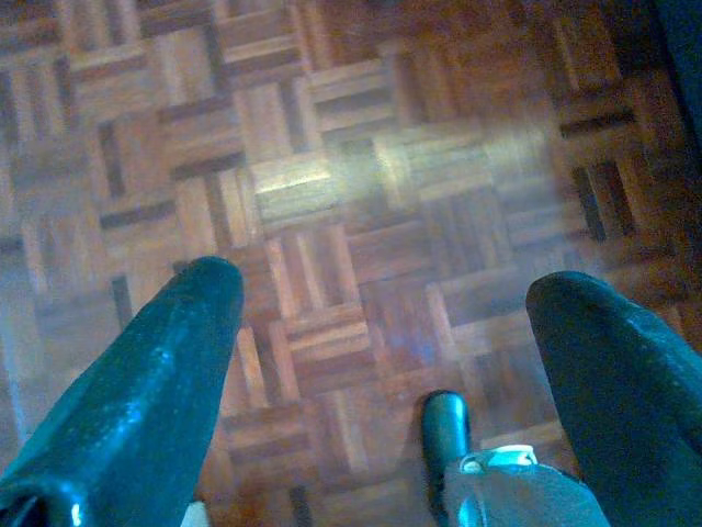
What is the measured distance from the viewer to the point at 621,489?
7.2 cm

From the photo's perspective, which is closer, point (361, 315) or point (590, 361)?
point (590, 361)

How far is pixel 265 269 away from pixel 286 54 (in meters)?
0.361

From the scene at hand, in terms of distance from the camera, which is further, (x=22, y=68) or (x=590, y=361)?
(x=22, y=68)

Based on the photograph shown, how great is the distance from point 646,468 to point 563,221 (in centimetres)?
70.4

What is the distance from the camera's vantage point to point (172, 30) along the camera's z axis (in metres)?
0.727

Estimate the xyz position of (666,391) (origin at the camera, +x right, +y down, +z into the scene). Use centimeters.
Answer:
(4.3, 1.7, 6.1)

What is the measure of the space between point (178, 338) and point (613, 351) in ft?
0.228

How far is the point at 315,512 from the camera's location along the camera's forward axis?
659mm

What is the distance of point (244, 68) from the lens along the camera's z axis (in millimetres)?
721

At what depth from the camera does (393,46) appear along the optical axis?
723 millimetres

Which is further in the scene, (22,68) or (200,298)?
(22,68)

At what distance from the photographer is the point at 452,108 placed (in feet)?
2.340

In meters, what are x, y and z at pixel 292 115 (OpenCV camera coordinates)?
(-0.108, -0.253, 0.716)

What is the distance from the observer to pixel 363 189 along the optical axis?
0.702 m

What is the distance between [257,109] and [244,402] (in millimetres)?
470

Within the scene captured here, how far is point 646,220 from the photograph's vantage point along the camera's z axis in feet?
2.297

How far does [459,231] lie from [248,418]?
0.439 m

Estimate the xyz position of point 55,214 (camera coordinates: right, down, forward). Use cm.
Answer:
(-49.5, -9.1, 70.4)

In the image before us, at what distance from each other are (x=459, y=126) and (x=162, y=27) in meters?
0.526

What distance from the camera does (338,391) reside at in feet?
2.216
